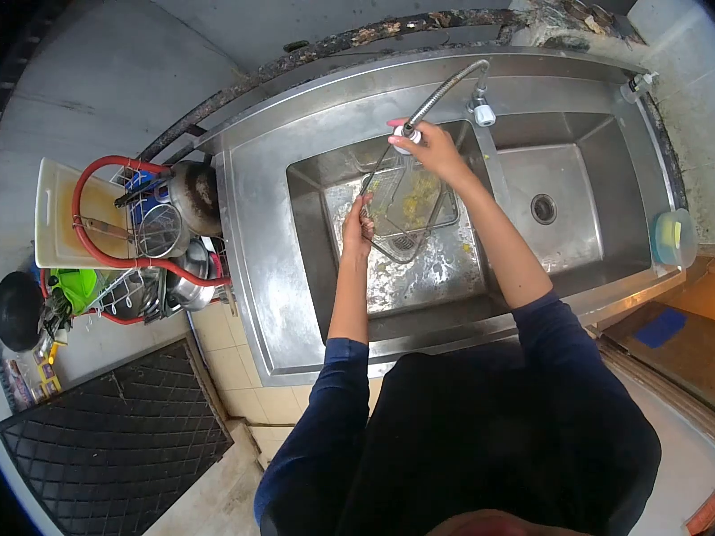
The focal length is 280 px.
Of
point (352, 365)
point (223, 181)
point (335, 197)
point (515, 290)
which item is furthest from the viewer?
point (335, 197)

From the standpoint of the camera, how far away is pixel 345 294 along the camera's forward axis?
20.11 inches

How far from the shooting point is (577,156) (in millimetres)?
749

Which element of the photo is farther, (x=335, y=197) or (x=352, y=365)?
(x=335, y=197)

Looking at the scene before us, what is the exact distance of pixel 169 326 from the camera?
1.511m

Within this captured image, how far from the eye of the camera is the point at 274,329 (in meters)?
0.718

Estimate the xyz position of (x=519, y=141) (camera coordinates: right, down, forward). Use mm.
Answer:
(586, -474, 806)

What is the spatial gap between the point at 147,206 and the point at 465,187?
29.94 inches

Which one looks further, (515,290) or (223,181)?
(223,181)

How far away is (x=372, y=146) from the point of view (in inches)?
34.45

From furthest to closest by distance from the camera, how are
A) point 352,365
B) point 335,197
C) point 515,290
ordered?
point 335,197 → point 352,365 → point 515,290

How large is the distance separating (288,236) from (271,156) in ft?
0.778

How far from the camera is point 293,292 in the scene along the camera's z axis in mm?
700

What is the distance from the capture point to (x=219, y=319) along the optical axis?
1784 mm

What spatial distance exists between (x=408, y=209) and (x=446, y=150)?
0.537 meters

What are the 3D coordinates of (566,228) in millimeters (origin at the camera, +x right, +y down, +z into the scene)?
(774, -156, 799)

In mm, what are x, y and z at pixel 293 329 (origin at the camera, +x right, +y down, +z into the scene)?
(-171, 162, 705)

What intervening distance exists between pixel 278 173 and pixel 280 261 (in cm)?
23.8

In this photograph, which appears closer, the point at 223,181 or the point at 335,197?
the point at 223,181

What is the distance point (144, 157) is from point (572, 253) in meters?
1.493

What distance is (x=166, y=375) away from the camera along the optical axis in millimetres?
1266

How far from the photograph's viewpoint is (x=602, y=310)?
508mm

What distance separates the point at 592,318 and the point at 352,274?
0.641 m
